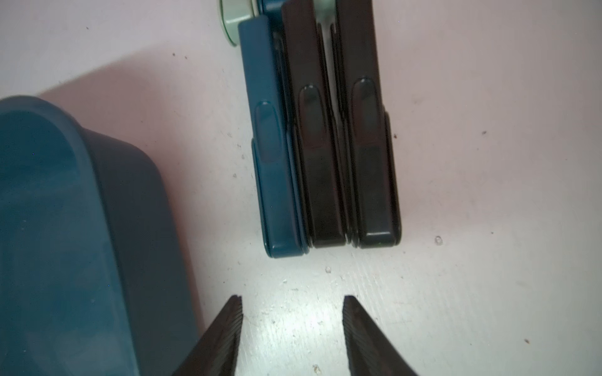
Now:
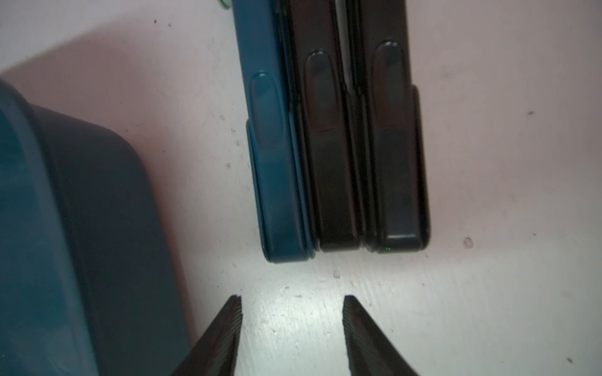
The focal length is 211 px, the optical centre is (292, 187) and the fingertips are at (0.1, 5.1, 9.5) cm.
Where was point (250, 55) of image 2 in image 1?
[255, 87]
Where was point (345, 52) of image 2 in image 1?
[332, 82]
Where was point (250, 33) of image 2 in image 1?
[256, 71]
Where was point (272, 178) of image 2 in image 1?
[273, 186]
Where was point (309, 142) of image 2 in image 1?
[303, 156]
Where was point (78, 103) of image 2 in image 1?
[105, 122]
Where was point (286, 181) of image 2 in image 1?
[284, 188]
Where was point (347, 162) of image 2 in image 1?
[333, 172]
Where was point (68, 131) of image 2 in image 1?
[110, 149]
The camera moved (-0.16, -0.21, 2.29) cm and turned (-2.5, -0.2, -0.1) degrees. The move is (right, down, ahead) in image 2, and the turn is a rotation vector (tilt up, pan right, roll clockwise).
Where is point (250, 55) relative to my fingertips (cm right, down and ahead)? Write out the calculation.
In image 1: (255, 87)
Lens distortion: small
Corrected for the turn = (255, 87) rotated by (2.5, 0.2, 0.1) degrees = (255, 75)
Parallax in y = 75 − 55 = 20 px
Pixels from centre = 75 − 187 = -112 px
Depth = (focal length × move down − pixels from centre × move ahead) / parallax = (211 × (-0.21) − (-112) × 2.29) / 20 = (-44.31 − (-256.48)) / 20 = 212.17 / 20 = 10.6 cm
Right of the camera ≈ -2.1 cm
Down from the camera ≈ -6.2 cm
Offset = (right, down, depth) − fingertips = (-2.1, -6.2, 10.6) − (0.1, 5.1, 9.5) = (-2.2, -11.3, 1.1) cm
Would closing now pinch that exact spot? no
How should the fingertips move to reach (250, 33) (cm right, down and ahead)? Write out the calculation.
In image 1: (256, 71)
Lens distortion: small
Corrected for the turn = (256, 71) rotated by (2.5, 0.2, 0.1) degrees = (256, 59)
Parallax in y = 59 − 33 = 26 px
Pixels from centre = 59 − 187 = -128 px
Depth = (focal length × move down − pixels from centre × move ahead) / parallax = (211 × (-0.21) − (-128) × 2.29) / 26 = (-44.31 − (-293.12)) / 26 = 248.81 / 26 = 9.6 cm
Right of the camera ≈ -1.9 cm
Down from the camera ≈ -6.5 cm
Offset = (right, down, depth) − fingertips = (-1.9, -6.5, 9.6) − (0.1, 5.1, 9.5) = (-2.0, -11.6, 0.1) cm
Would closing now pinch that exact spot? no
